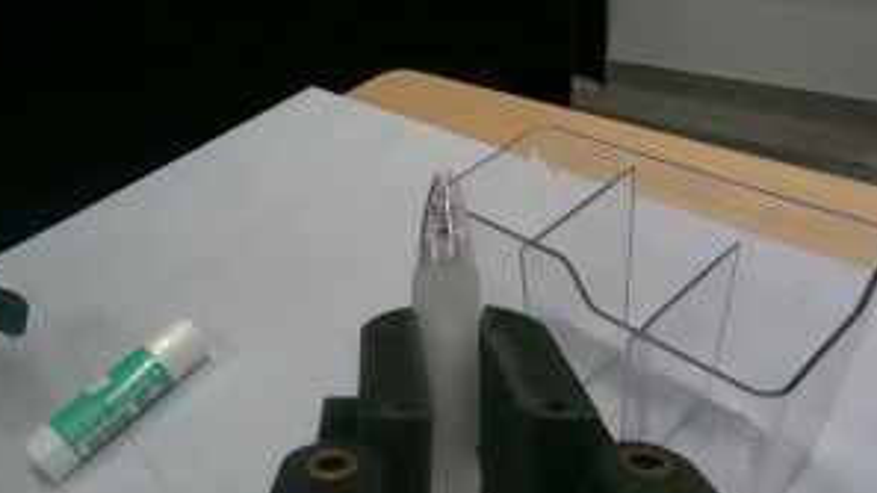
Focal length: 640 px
breadth of the green-and-white glue stick: 2.4 cm
the green-and-white glue stick measured length: 9.5 cm
